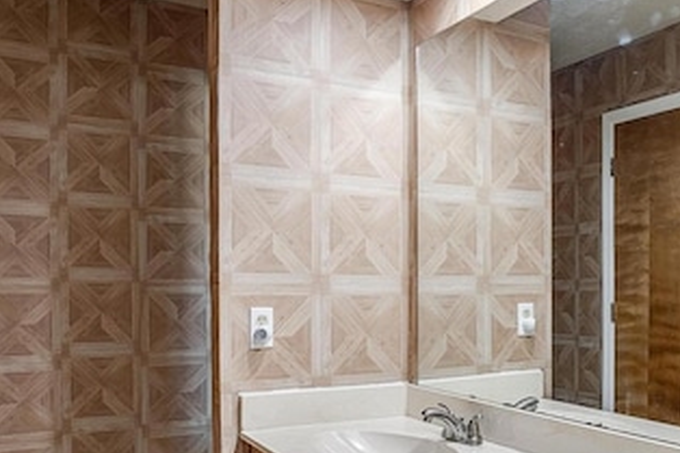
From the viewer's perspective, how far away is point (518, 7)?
1994 mm

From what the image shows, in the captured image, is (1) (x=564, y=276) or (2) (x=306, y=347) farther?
(2) (x=306, y=347)

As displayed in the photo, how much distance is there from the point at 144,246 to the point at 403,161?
1.34 m

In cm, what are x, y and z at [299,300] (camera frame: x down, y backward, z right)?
(23, -221, -12)

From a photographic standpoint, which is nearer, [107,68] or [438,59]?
[438,59]

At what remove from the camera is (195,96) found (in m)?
3.31

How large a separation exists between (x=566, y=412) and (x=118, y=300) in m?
2.06

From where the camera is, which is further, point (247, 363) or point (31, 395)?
point (31, 395)

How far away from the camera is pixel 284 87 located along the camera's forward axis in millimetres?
2249

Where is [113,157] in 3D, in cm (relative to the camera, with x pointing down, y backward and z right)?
(-28, -315, -95)

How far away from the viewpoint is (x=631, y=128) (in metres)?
1.60

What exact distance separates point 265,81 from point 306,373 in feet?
2.97

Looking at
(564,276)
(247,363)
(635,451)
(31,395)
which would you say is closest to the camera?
(635,451)

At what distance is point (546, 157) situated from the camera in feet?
6.14

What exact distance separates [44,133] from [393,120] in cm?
153

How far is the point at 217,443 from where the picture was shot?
210cm

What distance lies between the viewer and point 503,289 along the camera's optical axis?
2052 mm

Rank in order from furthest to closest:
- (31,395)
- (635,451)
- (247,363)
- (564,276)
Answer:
(31,395) > (247,363) > (564,276) > (635,451)

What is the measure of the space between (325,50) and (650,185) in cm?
116

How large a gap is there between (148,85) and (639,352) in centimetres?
243

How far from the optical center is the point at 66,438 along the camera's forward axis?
118 inches

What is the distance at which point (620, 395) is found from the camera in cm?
157

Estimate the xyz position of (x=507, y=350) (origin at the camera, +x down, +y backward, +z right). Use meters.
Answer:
(0.36, -2.01, 0.49)
